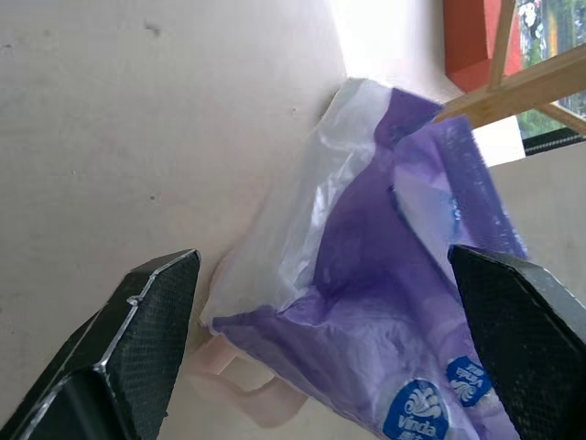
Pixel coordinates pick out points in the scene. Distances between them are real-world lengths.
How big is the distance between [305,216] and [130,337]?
0.05 m

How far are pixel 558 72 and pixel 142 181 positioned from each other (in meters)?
0.30

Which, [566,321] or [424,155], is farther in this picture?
[424,155]

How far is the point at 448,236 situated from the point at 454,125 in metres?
0.04

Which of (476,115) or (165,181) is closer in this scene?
(165,181)

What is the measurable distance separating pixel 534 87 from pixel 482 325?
27.3cm

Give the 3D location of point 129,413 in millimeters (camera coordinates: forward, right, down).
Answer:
(64, -28, 35)

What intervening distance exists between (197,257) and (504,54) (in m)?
0.27

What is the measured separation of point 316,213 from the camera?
9.7cm

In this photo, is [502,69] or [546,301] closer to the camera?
[546,301]

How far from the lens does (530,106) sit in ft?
0.99

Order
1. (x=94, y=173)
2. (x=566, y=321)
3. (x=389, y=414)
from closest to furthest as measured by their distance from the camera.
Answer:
(x=566, y=321) < (x=389, y=414) < (x=94, y=173)

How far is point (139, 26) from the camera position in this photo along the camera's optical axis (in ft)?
0.67

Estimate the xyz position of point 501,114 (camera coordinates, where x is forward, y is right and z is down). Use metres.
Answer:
(0.315, 0.188, -0.094)

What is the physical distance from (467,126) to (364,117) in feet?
0.15

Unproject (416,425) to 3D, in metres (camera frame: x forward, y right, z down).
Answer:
(0.093, 0.033, 0.053)

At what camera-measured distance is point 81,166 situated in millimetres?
172

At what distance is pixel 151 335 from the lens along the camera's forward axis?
73 millimetres

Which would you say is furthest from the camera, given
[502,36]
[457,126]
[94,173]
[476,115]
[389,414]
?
[476,115]

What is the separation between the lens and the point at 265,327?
91mm

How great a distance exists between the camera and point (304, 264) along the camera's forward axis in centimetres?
9.3

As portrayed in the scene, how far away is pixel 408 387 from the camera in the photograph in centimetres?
9.4

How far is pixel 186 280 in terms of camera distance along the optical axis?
3.61 inches
